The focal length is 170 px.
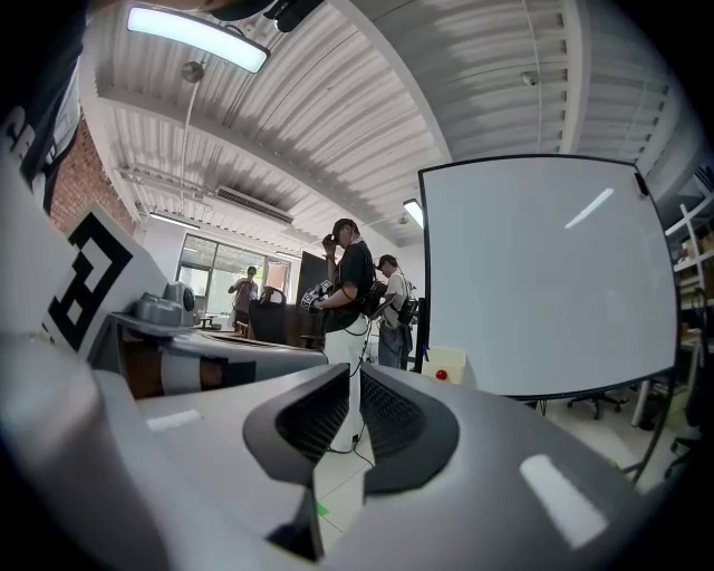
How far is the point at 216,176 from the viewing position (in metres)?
1.882

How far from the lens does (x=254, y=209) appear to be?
239.2 centimetres

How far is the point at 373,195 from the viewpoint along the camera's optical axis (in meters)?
2.483

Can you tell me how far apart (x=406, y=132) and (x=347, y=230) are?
1.333 m

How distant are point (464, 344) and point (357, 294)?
65.9cm

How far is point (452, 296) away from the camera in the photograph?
51.4cm

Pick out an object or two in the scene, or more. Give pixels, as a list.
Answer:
- large whiteboard [536,280]

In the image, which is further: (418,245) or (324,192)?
(418,245)

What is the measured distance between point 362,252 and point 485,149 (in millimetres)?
1960

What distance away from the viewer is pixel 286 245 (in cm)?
484.8

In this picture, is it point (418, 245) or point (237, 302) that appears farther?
point (418, 245)

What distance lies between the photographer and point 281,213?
2.753 meters

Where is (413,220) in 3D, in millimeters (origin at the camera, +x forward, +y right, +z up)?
(3053, 1101, 1218)

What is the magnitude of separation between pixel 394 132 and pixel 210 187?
2.941m

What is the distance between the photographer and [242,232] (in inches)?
155.43

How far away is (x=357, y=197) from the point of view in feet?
8.420

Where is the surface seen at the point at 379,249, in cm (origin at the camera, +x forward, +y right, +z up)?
(411.5, 58.5, 84.6)

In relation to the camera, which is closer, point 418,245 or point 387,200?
point 387,200
